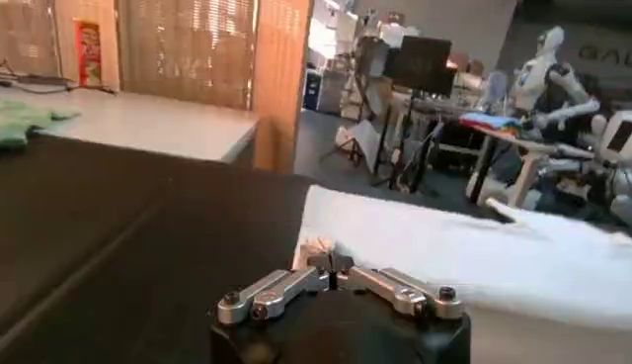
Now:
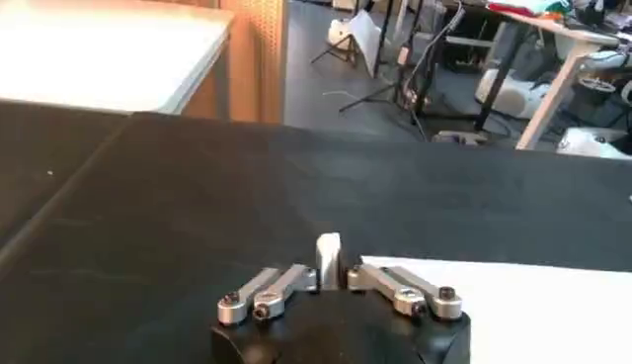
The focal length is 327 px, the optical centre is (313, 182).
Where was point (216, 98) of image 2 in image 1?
hidden
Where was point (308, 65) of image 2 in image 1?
[317, 162]
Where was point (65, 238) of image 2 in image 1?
[184, 203]
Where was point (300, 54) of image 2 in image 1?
[310, 153]
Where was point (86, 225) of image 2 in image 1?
[192, 200]
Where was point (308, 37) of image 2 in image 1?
[319, 138]
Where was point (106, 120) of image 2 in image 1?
[193, 163]
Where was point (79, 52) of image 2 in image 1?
[171, 132]
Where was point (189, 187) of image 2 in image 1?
[239, 192]
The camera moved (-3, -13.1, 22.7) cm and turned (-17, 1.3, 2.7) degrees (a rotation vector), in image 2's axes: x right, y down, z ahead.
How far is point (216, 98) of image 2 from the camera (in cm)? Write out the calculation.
Match in image 1: hidden, so can't triangulate
Depth by eye ≈ 91.7 cm
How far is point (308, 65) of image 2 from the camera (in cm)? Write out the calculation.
Match in image 1: (317, 162)
Lens distortion: small
Corrected for the turn = (317, 162) rotated by (17, -1.3, -2.7) degrees = (306, 60)
Shift in y = 60 − 65 = -5 px, too small to triangulate
Depth by eye ≈ 282.2 cm
